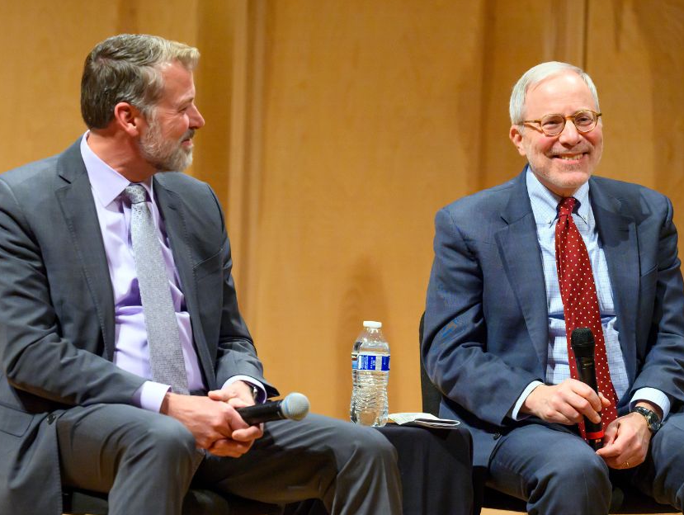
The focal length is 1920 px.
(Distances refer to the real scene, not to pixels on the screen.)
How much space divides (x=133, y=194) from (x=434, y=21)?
286 cm

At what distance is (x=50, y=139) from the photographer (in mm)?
7180

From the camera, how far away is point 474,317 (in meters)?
5.09

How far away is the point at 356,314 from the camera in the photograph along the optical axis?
736 centimetres

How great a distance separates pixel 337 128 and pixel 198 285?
8.53ft

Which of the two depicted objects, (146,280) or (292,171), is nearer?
(146,280)

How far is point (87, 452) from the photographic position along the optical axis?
4013mm

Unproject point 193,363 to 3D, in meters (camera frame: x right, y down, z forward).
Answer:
(-0.36, 0.26, 4.72)

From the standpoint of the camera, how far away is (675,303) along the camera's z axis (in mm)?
5251

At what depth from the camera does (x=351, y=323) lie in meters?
7.36

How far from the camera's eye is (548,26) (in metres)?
7.22

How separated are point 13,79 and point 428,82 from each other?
1.56 m

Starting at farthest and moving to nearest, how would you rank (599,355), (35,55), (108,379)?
(35,55) → (599,355) → (108,379)

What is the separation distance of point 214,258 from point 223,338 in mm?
259

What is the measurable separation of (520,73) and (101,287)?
10.8 feet

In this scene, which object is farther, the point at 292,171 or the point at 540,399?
the point at 292,171

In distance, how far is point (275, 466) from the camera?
14.2 feet

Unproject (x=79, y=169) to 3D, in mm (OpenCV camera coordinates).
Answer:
(-633, -212, 4633)

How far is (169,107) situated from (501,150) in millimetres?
2752

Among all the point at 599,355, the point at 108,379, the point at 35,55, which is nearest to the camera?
the point at 108,379

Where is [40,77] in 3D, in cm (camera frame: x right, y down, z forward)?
(-113, -67, 717)

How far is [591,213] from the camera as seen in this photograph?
210 inches

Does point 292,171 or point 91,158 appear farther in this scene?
point 292,171
